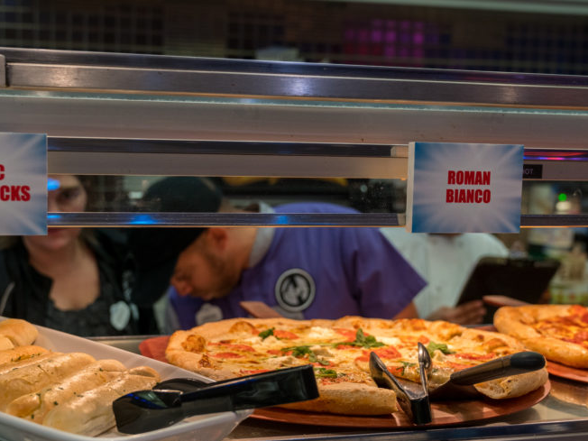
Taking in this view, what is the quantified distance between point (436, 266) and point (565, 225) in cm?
277

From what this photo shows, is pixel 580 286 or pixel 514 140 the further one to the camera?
pixel 580 286

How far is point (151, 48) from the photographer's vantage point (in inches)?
135

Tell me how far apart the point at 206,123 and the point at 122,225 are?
0.22 m

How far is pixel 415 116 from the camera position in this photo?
1.13 metres

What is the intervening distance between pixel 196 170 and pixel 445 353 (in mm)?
750

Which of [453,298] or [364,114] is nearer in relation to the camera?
[364,114]

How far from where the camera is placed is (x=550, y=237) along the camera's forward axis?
12.7ft

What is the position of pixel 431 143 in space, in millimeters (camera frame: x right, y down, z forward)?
(204, -114, 1046)

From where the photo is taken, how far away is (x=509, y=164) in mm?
1088

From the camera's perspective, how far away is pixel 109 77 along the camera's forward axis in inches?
36.9

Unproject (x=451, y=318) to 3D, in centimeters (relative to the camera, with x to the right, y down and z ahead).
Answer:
(63, 40, 280)

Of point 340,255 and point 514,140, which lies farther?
point 340,255

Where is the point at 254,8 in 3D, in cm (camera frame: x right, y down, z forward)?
(-20, -108, 354)

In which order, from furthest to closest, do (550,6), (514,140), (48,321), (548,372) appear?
(550,6) > (48,321) > (548,372) > (514,140)

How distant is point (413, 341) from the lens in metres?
1.61

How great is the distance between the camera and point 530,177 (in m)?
1.12

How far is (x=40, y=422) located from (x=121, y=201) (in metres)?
0.32

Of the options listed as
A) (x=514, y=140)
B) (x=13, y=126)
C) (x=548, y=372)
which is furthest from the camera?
(x=548, y=372)

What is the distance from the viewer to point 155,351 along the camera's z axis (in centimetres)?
139

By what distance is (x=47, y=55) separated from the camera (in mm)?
920

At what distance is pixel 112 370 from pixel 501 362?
1.87ft

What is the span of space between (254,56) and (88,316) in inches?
59.5
